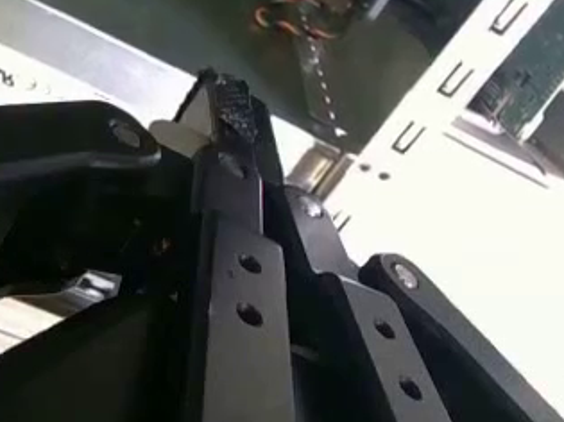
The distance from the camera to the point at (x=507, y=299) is 51cm.
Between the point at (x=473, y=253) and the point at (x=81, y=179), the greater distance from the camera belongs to the point at (x=473, y=253).
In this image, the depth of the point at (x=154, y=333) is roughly 8cm.
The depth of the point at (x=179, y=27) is 24cm.
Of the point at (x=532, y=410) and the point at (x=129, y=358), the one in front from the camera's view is the point at (x=129, y=358).
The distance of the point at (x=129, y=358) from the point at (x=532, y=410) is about 6cm.
